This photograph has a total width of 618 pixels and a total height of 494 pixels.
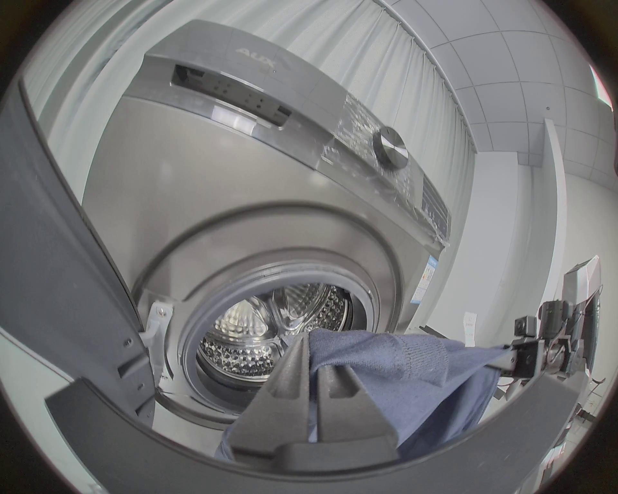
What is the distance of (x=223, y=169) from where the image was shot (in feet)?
0.435

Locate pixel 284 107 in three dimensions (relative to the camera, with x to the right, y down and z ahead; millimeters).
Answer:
(-23, -132, 129)

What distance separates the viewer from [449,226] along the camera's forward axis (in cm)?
33.8

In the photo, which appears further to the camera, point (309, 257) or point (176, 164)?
point (309, 257)

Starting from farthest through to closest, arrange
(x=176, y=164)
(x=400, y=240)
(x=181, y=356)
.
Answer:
(x=400, y=240)
(x=181, y=356)
(x=176, y=164)

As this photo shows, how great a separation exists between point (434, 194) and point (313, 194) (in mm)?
280

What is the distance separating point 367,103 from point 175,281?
3.922 ft

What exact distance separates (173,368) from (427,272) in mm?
502

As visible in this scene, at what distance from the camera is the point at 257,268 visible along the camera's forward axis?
0.177 meters

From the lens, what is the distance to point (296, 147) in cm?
15.2

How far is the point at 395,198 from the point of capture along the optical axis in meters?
0.222

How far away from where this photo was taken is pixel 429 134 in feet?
3.498

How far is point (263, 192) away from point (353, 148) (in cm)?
11.3

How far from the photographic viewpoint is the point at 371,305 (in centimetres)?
27.3

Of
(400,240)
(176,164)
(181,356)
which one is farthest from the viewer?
(400,240)

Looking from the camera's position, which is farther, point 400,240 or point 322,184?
point 400,240

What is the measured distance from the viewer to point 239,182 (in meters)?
0.142

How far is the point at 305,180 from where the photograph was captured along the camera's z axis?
166mm

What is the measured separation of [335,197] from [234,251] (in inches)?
4.96

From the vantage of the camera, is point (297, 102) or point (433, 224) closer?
point (297, 102)

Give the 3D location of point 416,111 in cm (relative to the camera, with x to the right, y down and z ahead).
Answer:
(86.1, -107.5, 94.9)

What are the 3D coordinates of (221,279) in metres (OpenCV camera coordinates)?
(-0.092, 0.035, 0.164)

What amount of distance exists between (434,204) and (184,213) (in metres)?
0.404
